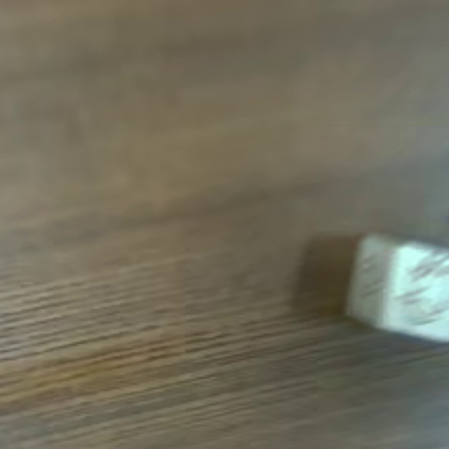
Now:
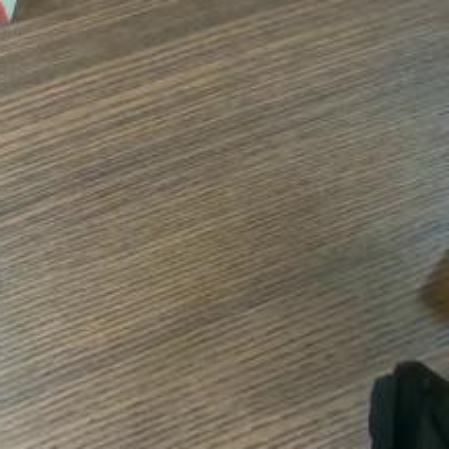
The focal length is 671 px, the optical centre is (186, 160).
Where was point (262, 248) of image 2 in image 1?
[321, 143]
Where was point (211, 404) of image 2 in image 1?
[251, 273]
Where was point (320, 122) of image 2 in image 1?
[394, 38]
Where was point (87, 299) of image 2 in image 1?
[157, 160]
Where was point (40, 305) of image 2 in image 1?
[113, 157]
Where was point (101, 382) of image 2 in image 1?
[158, 235]
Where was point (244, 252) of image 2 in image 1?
[304, 144]
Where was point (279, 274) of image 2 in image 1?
[332, 170]
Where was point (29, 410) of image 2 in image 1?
[90, 249]
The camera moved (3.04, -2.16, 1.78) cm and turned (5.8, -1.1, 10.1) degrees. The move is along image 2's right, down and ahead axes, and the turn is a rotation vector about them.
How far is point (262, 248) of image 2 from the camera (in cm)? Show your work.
Match in image 1: (321, 143)
Lens distortion: small
With the camera's turn undone = (321, 143) rotated by (-5.8, 1.1, -10.1) degrees = (335, 186)
Disparity in x = 335 − 262 = 73 px
Pixels from centre = 335 − 186 = 149 px
Depth = (focal length × move right − pixels from centre × move ahead) ÷ disparity = (671 × 3.04 − 149 × 1.78) ÷ 73 = (2039.84 − 265.22) ÷ 73 = 1774.62 ÷ 73 = 24.3 cm
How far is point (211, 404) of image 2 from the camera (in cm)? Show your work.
Match in image 1: (251, 273)
Lens distortion: small
With the camera's turn undone = (251, 273) rotated by (-5.8, 1.1, -10.1) degrees = (291, 330)
Disparity in x = 291 − 211 = 80 px
Pixels from centre = 291 − 186 = 105 px
Depth = (focal length × move right − pixels from centre × move ahead) ÷ disparity = (671 × 3.04 − 105 × 1.78) ÷ 80 = (2039.84 − 186.9) ÷ 80 = 1852.94 ÷ 80 = 23.2 cm
